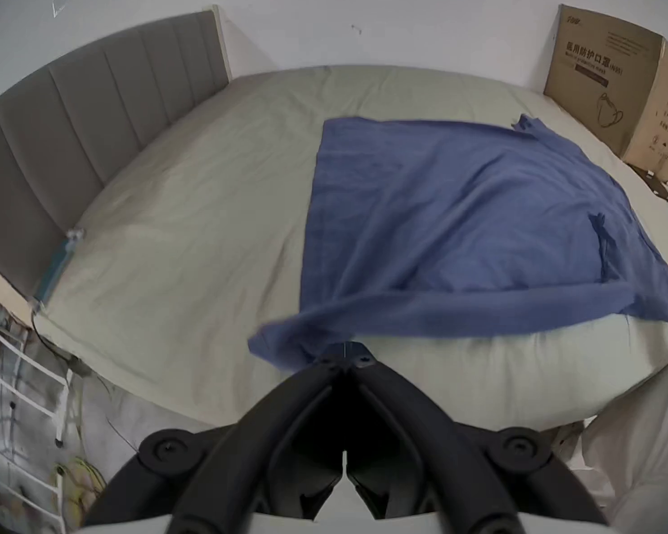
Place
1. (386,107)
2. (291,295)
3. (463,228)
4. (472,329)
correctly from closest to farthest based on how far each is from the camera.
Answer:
(472,329), (291,295), (463,228), (386,107)

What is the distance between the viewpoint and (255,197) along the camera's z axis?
335mm

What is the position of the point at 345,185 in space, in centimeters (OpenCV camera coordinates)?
(1.5, -11.0, 33.6)

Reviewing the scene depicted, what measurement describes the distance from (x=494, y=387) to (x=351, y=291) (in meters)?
0.15

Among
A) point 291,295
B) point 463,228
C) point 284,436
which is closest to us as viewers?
point 284,436

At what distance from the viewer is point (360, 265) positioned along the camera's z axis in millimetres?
250

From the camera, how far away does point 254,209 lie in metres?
0.32

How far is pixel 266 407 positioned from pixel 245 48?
50.20 inches

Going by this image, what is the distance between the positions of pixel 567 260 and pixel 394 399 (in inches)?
12.72

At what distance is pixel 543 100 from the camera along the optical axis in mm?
654

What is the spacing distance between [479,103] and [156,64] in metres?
0.96

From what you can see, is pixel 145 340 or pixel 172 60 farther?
pixel 172 60

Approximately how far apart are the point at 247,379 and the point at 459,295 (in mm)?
199

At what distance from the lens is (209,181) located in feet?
1.22

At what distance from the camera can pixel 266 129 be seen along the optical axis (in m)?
0.47

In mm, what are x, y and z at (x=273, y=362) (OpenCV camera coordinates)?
(-50, 80, 200)

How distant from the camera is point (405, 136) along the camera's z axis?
0.42 metres

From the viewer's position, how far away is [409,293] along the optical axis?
21.4cm

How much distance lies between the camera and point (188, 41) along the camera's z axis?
0.54m

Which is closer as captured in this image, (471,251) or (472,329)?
(472,329)

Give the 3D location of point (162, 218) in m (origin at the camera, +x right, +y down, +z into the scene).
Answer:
(-0.262, -0.067, 0.328)

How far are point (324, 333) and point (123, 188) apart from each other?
52.4cm

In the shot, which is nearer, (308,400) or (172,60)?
(308,400)
